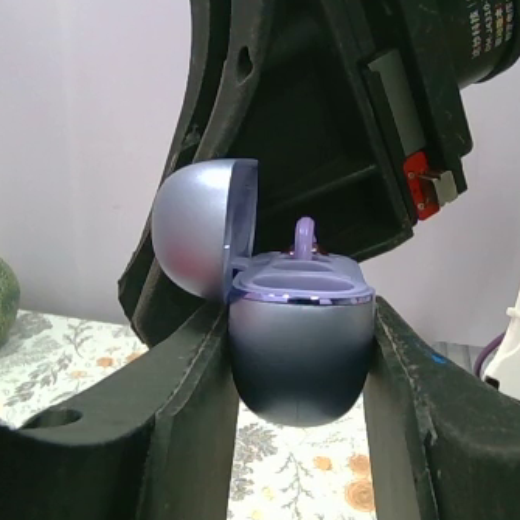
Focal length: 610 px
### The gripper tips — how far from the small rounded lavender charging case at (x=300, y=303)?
Roughly 4.6 centimetres

